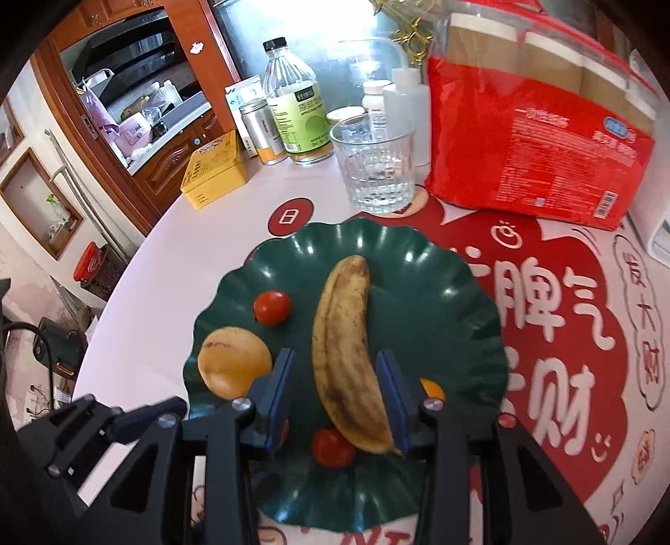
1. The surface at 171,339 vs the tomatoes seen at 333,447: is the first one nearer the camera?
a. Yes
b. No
b
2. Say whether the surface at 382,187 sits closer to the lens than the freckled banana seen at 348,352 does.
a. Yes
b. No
b
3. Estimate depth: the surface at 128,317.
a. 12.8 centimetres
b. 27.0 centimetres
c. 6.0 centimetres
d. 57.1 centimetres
b
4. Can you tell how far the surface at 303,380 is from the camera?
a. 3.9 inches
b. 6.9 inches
b
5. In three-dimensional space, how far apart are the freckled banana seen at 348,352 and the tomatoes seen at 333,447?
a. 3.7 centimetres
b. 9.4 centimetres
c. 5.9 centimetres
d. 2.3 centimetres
c
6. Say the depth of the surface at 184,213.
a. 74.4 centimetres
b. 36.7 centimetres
b
